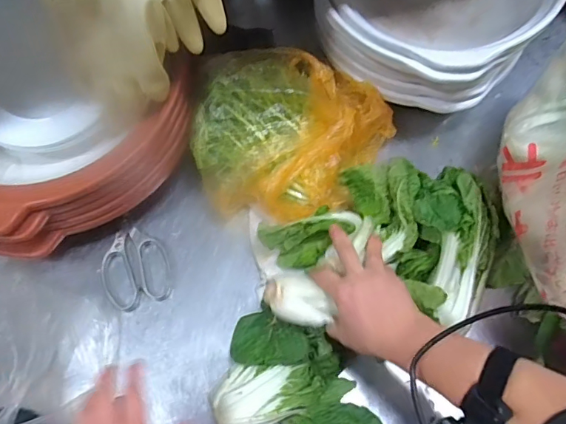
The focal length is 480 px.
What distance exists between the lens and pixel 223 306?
2.105 ft

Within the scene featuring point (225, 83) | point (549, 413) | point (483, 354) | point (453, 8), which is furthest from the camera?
point (453, 8)

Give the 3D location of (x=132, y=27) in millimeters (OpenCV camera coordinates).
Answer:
(-151, -185, 479)

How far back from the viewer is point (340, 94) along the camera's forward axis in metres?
0.691

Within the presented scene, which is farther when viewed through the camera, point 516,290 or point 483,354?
point 516,290

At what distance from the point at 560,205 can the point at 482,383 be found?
19.0 cm

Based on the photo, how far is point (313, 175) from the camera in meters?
0.625

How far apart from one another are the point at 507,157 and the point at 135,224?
0.486 meters

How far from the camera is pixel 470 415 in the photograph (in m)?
0.399

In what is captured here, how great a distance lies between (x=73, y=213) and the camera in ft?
1.978

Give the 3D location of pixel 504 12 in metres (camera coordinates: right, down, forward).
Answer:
(0.291, -0.262, 0.646)

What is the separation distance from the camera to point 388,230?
60.4 centimetres

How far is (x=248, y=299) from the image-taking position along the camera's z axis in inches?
25.24

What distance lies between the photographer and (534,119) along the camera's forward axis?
547 millimetres

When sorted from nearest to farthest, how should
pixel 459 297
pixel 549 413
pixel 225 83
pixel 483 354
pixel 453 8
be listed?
pixel 549 413, pixel 483 354, pixel 459 297, pixel 225 83, pixel 453 8

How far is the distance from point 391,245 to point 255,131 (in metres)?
0.225

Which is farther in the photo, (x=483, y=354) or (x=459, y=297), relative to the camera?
(x=459, y=297)

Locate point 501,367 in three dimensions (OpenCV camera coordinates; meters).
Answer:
(0.177, 0.127, 0.397)

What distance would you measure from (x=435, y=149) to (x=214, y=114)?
333 millimetres

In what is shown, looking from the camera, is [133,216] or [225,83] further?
[133,216]

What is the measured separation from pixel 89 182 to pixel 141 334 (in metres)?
0.210

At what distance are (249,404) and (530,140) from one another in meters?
0.427

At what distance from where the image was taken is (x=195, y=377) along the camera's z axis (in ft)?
1.981
